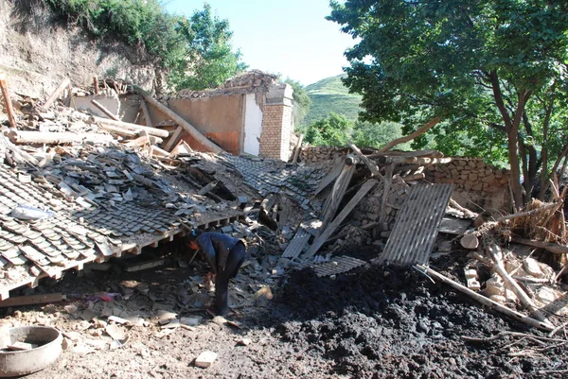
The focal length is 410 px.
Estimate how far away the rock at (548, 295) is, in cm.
618.0
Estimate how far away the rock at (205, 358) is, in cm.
498.4
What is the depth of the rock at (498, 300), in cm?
610.2
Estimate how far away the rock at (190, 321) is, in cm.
605.5
